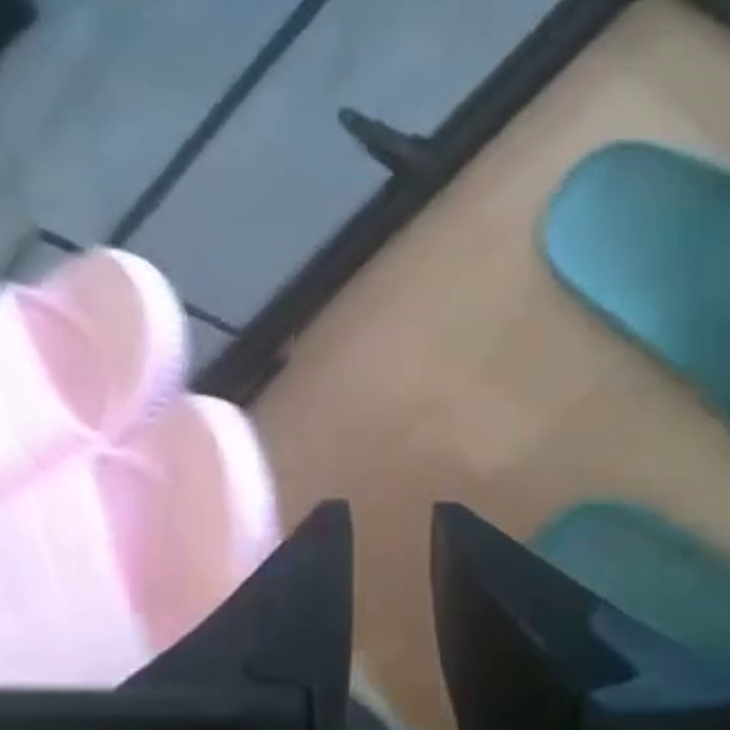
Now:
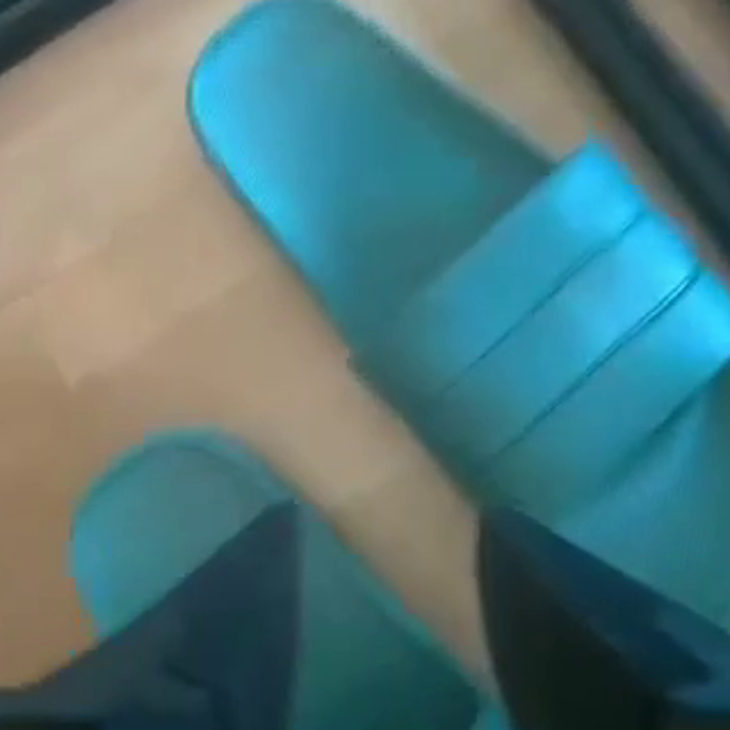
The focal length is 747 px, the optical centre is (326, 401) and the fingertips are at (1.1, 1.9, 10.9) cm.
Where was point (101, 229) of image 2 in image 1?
[483, 353]
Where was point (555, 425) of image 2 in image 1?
out of view
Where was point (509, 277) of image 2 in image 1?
out of view
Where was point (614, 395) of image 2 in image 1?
out of view
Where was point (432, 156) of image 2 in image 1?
out of view
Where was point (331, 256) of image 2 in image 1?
[688, 342]
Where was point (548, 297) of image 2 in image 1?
out of view
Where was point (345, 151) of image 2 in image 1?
[682, 257]
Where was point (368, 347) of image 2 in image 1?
out of view
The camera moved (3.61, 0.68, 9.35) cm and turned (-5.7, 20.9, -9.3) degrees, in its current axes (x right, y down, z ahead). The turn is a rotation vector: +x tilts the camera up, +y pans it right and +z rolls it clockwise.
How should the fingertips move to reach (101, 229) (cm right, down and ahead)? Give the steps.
Match in image 1: (483, 353)
Lens distortion: small
Without the rotation = (483, 353) rotated by (5.7, -20.9, 9.3) degrees = (220, 282)
Disparity in x = 220 - 101 = 119 px
Pixels from centre = 220 - 326 = -106 px
Depth = (focal length × move right - pixels from centre × move ahead) / disparity = (747 × 3.61 - (-106) × 9.35) / 119 = (2696.67 - (-991.1)) / 119 = 3687.77 / 119 = 31.0 cm
Right of the camera = (x - centre x) × depth / focal length = (101 - 326) × 31.0 / 747 = -9.3 cm
Down from the camera = (y - centre y) × depth / focal length = (229 - 401) × 31.0 / 747 = -7.1 cm
Offset = (right, down, depth) - fingertips = (-9.3, -7.1, 31.0) - (1.1, 1.9, 10.9) = (-10.4, -9.0, 20.1) cm
Between the fingers? no
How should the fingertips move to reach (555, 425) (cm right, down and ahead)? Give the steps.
Match in image 1: out of view, so can't triangulate
Depth ≈ 20.9 cm
Right of the camera = (x - centre x) × depth / focal length = (555 - 326) × 20.9 / 747 = 6.4 cm
Down from the camera = (y - centre y) × depth / focal length = (425 - 401) × 20.9 / 747 = 0.7 cm
Offset = (right, down, depth) - fingertips = (6.4, 0.7, 20.9) - (1.1, 1.9, 10.9) = (5.3, -1.2, 10.0) cm
Between the fingers? no
